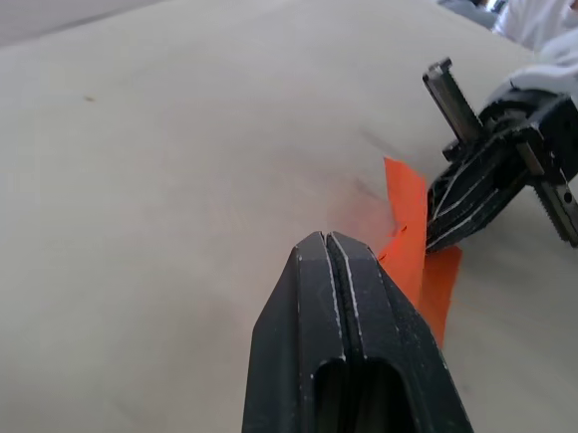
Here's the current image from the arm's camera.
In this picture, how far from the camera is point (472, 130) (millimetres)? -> 218 millimetres
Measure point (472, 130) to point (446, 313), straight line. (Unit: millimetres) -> 106 millimetres
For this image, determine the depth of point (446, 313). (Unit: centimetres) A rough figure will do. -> 17 centimetres
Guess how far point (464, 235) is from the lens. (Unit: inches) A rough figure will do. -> 8 inches
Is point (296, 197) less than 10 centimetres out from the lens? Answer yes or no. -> no
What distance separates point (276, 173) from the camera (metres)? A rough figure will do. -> 0.21 metres
